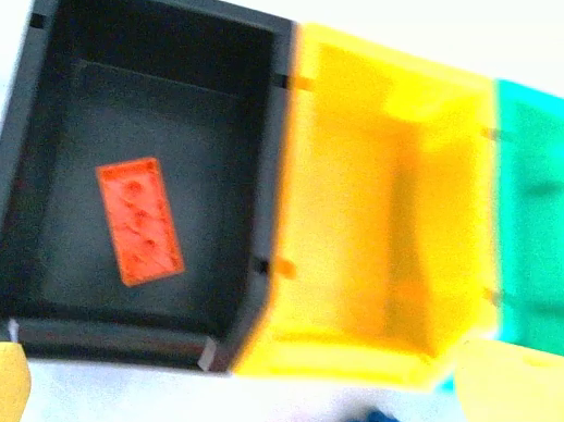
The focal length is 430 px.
Prompt: Gust hitting the yellow bin near (382, 269) on its outward-facing side: would it move right or left in the photo?
Response: left

Prompt: Pushing the black container near (138, 67) rightward: does that bring it nearer the image centre?
Response: yes

